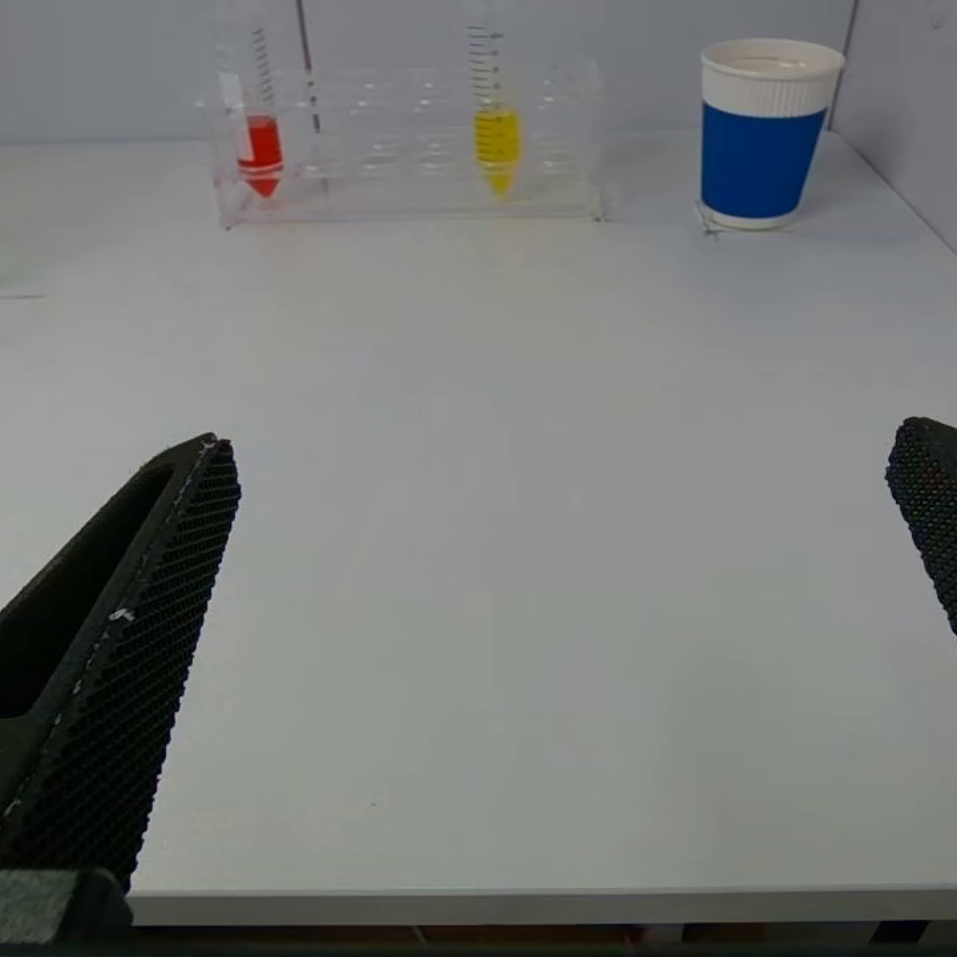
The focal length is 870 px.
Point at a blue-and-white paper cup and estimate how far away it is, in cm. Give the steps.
Location: (771, 77)
Edge pixels: (703, 131), (818, 136)
Size in the image = sqrt((818 - 703)^2 + (136 - 131)^2) = 115 px
True size: about 6.3 cm
Distance = focal length * true size / size in the image = 870 * 6.3 / 115 = 47.7 cm
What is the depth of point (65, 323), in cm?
44.6
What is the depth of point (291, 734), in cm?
25.1
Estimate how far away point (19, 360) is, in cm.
41.8
